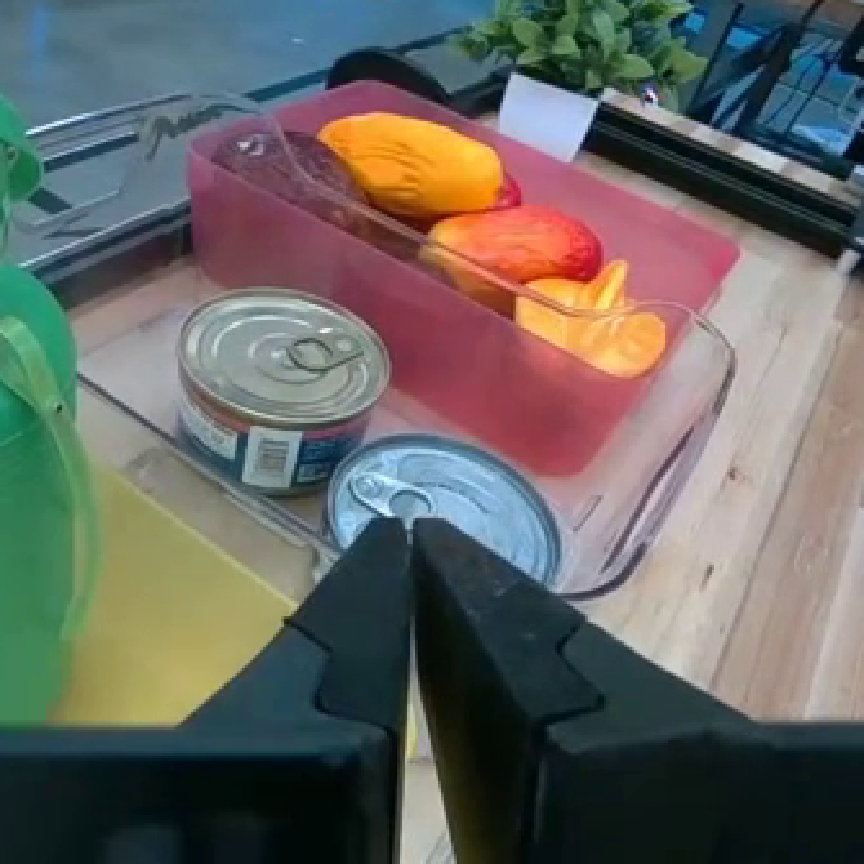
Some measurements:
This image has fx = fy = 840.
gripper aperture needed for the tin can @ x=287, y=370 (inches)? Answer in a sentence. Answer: That'd be about 3.2 inches.
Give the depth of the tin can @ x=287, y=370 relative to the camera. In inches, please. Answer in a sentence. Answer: The tin can @ x=287, y=370 sits about 13.2 inches away.
